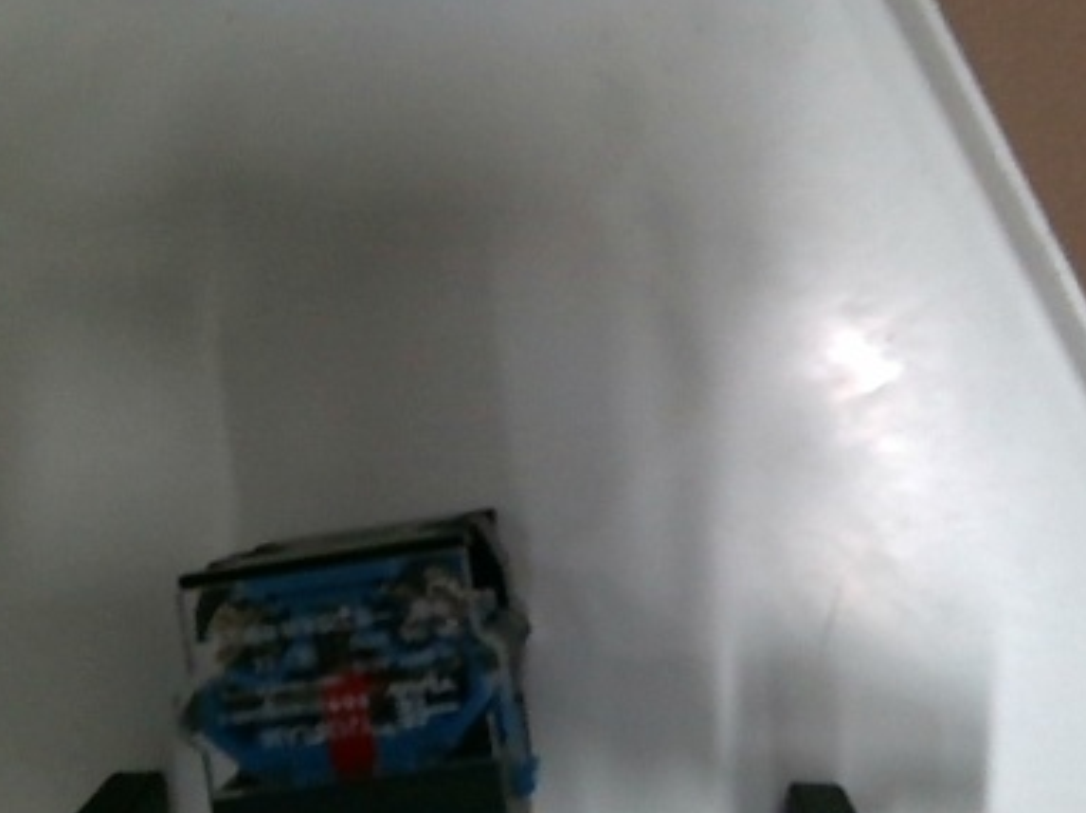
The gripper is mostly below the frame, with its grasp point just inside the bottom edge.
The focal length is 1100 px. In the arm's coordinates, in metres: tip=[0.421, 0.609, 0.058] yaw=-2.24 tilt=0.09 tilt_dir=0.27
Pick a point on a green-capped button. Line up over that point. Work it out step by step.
Green-capped button: at (356, 763)
Going straight down, the gripper lands at: (489, 811)
Offset right in the image: about -0.008 m
Offset up in the image: about 0.024 m
Image right, in the arm's axes = (cos(yaw), sin(yaw)) = (cos(-2.24), sin(-2.24)) = (-0.620, -0.784)
Image up, in the arm's axes = (-sin(yaw), cos(yaw)) = (0.784, -0.620)
Move = offset right * image right + offset up * image up = -0.008 * (-0.620, -0.784) + 0.024 * (0.784, -0.620) = (0.024, -0.009) m
Target = tip + move = (0.421, 0.609) + (0.024, -0.009) = (0.445, 0.600) m
Length of the move = sqrt(0.024^2 + (-0.009)^2) = 0.026 m
Lined up already (within 0.02 m)? 0.026 >= 0.02, so no
